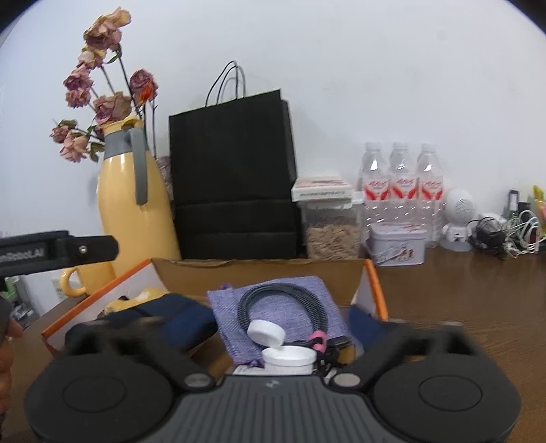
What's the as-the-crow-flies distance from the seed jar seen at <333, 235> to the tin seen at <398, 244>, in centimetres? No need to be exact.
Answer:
around 12 centimetres
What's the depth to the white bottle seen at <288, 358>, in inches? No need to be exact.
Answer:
around 7 inches
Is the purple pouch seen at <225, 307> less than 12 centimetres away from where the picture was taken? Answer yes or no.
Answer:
no
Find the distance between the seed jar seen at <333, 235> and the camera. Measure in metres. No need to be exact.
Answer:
around 0.44 metres
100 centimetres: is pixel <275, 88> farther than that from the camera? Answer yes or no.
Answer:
no
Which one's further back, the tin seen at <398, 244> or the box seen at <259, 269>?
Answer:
the tin
